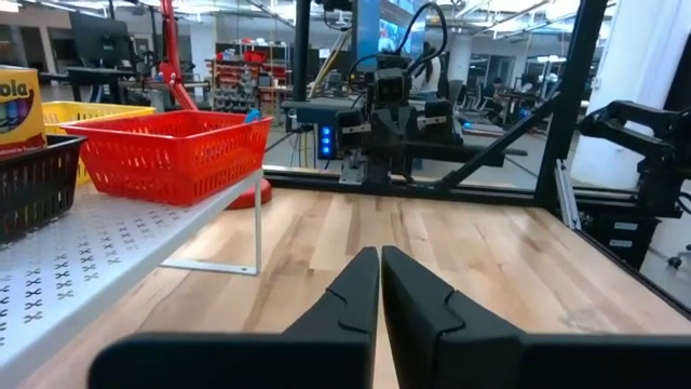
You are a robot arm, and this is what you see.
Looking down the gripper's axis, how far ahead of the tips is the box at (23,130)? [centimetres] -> 11 centimetres
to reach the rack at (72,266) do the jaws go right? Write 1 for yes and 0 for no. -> 0
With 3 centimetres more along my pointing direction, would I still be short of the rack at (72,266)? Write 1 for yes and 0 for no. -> 1
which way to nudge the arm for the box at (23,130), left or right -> left
